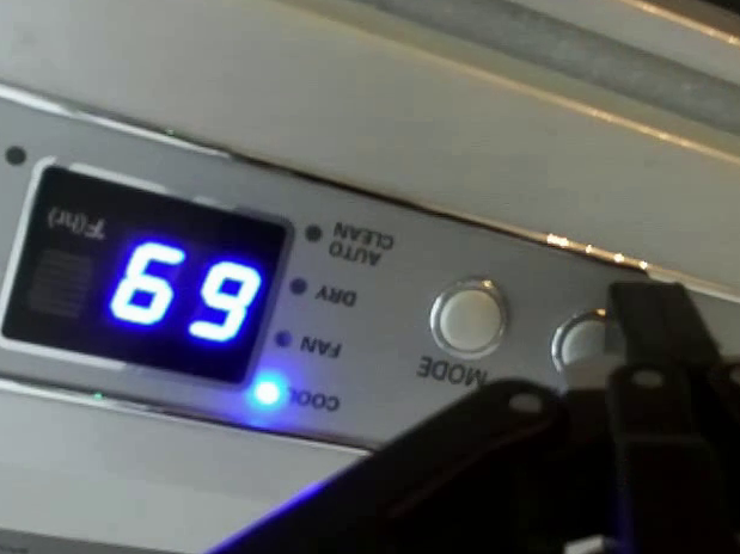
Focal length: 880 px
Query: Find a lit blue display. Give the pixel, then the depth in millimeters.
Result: [145, 276], 158 millimeters
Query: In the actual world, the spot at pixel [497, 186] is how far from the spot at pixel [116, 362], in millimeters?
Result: 74 millimeters
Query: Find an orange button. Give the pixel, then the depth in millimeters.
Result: I can't tell, because I don't see any orange button.
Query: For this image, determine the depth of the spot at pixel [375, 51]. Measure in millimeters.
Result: 153 millimeters
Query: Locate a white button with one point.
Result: [580, 340]
